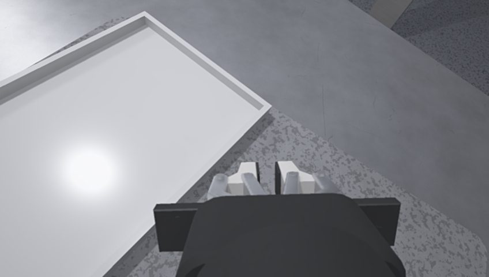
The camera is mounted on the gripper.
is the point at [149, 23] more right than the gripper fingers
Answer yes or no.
No
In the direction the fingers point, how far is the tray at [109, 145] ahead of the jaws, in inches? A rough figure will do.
~2 in
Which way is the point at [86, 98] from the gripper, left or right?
Left
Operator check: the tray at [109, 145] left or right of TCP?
Left
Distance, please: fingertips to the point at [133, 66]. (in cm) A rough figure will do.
~19 cm
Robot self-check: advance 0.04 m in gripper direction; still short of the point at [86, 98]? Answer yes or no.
Yes
